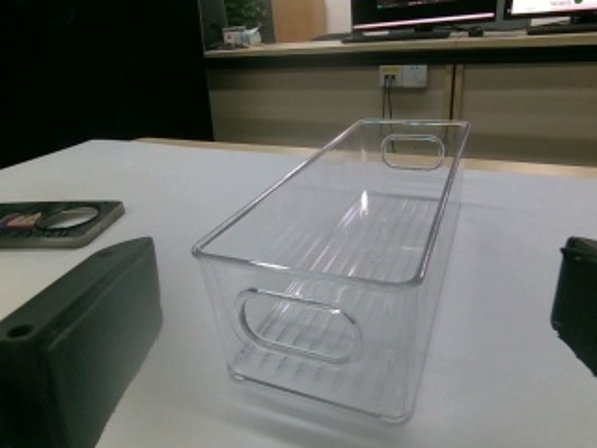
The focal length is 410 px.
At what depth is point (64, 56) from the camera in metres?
1.51

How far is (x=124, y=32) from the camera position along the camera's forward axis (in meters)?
1.47

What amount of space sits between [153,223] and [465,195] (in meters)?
0.29

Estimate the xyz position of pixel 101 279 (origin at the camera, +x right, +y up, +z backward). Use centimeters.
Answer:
(-3.4, -0.9, -7.1)

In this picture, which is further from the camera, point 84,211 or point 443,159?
point 84,211

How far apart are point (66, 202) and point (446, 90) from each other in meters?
1.35

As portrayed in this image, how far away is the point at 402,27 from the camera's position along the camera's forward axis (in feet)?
5.66

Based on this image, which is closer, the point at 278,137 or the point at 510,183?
the point at 510,183

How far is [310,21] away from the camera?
3225 mm

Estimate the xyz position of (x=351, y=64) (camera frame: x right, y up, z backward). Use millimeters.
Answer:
(195, 583, -1469)

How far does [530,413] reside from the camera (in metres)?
0.17

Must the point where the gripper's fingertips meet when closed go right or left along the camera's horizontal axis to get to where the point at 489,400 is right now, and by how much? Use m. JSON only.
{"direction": "right", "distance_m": 0.072}

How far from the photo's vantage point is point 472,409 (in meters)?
0.17

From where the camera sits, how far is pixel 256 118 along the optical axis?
1797 mm

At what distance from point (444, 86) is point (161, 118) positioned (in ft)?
3.47

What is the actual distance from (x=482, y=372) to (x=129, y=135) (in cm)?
168.6

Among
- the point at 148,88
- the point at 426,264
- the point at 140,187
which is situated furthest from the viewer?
the point at 148,88

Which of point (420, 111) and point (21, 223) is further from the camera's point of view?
point (420, 111)

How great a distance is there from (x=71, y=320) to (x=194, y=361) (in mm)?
171

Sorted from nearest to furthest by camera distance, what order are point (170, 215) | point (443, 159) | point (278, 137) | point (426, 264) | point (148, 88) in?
point (426, 264) < point (443, 159) < point (170, 215) < point (148, 88) < point (278, 137)

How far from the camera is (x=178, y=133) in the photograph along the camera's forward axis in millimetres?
1566

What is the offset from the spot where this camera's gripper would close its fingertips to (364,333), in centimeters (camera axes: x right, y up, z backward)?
(1.1, -3.6, -4.4)

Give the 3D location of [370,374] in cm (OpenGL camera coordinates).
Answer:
(3.0, -6.2, -16.7)

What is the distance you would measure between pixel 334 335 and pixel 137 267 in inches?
6.02

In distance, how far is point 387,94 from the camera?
1516mm

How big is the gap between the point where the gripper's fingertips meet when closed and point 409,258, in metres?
0.19

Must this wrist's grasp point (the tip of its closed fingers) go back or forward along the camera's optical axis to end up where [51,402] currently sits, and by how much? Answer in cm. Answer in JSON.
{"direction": "back", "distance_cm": 5.4}
